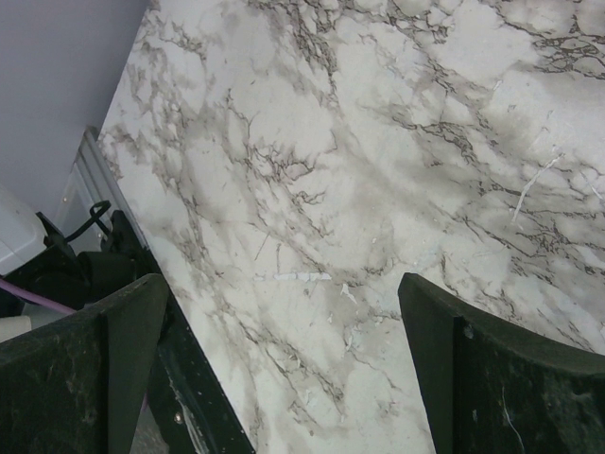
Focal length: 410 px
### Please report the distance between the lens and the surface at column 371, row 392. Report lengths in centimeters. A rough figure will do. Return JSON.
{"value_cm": 29}

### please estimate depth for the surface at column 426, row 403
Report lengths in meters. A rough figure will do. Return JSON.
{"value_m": 0.12}

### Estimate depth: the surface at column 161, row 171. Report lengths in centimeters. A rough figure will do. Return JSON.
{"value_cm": 50}

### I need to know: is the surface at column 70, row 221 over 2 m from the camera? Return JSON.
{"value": false}

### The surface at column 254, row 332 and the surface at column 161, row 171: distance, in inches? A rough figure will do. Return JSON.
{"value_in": 10}

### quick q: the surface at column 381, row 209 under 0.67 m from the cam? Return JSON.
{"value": true}

